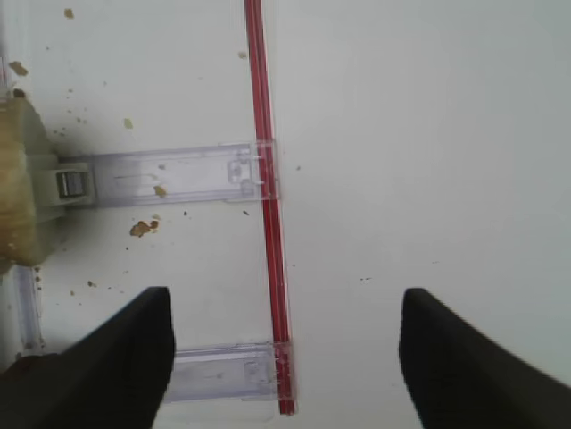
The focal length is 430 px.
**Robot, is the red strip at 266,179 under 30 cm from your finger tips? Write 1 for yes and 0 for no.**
1

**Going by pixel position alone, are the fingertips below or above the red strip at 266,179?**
below

